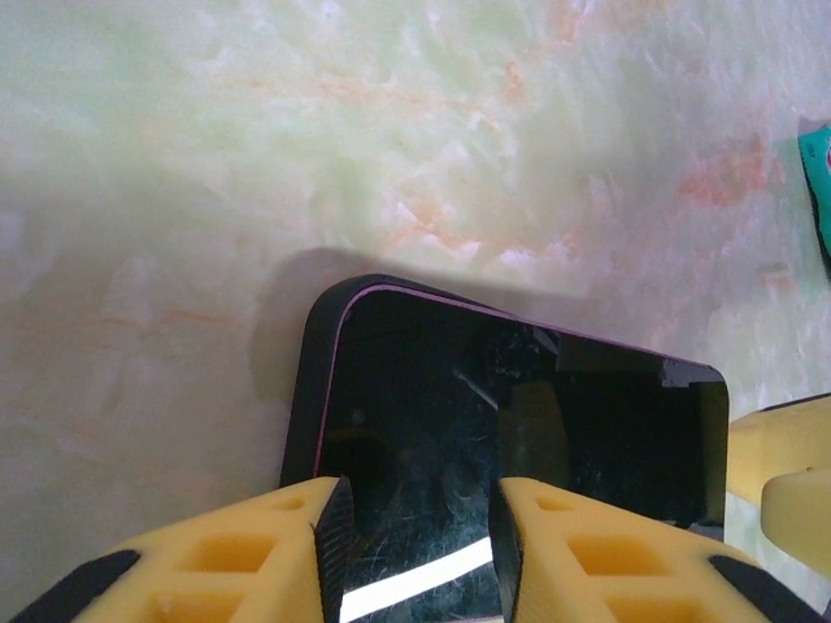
Q: From the viewpoint of someone looking back toward the camera, is the teal snack packet @ (814,146) on their left or right?
A: Left.
Q: Which horizontal direction in the image must a gripper holding the phone @ (434,395) go to deliver it to the teal snack packet @ (814,146), right or left?
A: Right.
